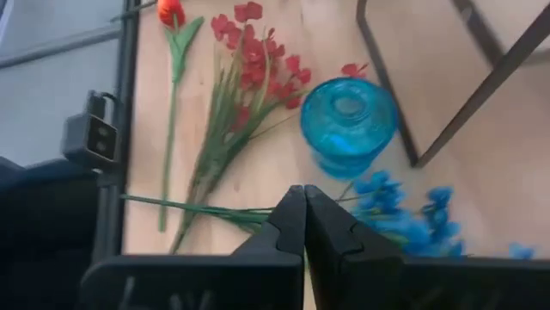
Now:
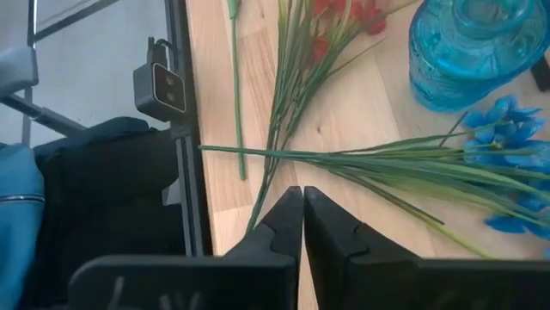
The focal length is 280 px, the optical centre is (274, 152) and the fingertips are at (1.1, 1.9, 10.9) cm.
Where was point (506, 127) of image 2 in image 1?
[385, 195]
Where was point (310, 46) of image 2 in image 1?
[235, 113]
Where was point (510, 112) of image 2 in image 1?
[383, 184]
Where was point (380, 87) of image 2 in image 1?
[291, 153]
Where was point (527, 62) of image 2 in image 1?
[382, 143]
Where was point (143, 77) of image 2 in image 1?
[75, 126]
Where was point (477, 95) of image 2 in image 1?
[357, 167]
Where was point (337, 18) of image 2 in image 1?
[258, 93]
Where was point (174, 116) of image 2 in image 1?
[102, 165]
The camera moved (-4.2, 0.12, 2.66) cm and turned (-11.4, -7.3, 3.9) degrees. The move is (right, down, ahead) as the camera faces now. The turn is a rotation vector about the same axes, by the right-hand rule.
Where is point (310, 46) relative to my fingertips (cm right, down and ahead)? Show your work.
In image 1: (235, 113)
Lens distortion: small
Without the rotation = (235, 113) rotated by (11.4, 7.3, -3.9) degrees = (265, 56)
Disparity in x = 265 - 310 = -45 px
Pixels from centre = 265 - 274 = -9 px
Depth = (focal length × move right - pixels from centre × move ahead) / disparity = (280 × (-4.2) - (-9) × 2.66) / (-45) = (-1176 - (-23.94)) / (-45) = -1152.06 / (-45) = 25.6 cm
Right of the camera ≈ 3.4 cm
Down from the camera ≈ -9.8 cm
From the fingertips = (right, down, depth) - fingertips = (3.4, -9.8, 25.6) - (1.1, 1.9, 10.9) = (2.3, -11.7, 14.7) cm
Between the fingers? no
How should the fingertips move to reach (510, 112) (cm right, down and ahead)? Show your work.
In image 1: (383, 184)
Lens distortion: small
Without the rotation = (383, 184) rotated by (11.4, 7.3, -3.9) degrees = (427, 119)
Disparity in x = 427 - 510 = -83 px
Pixels from centre = 427 - 274 = 153 px
Depth = (focal length × move right - pixels from centre × move ahead) / disparity = (280 × (-4.2) - 153 × 2.66) / (-83) = (-1176 - 406.98) / (-83) = -1582.98 / (-83) = 19.1 cm
Right of the camera ≈ 16.4 cm
Down from the camera ≈ -2.8 cm
From the fingertips = (right, down, depth) - fingertips = (16.4, -2.8, 19.1) - (1.1, 1.9, 10.9) = (15.3, -4.7, 8.2) cm
Between the fingers? no
